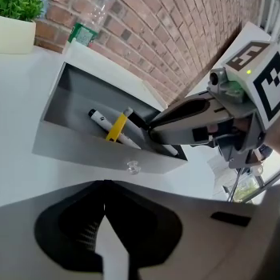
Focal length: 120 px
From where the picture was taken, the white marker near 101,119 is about 17.9 centimeters away.
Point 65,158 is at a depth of 11.7 centimeters.
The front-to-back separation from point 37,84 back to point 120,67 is 13.4 centimeters.
